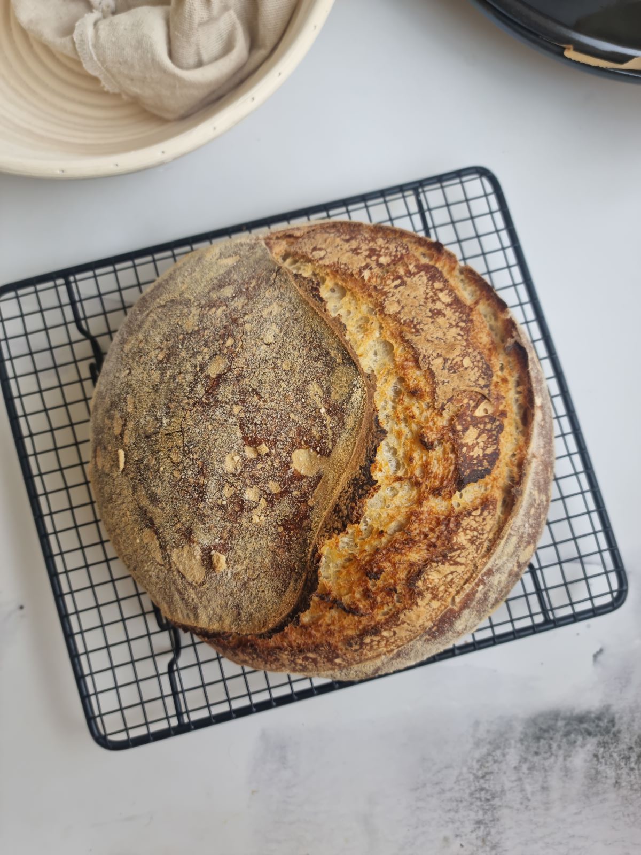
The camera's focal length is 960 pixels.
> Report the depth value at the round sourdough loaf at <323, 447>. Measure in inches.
about 18.3 in
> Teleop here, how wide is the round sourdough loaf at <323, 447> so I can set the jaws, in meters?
about 0.230 m
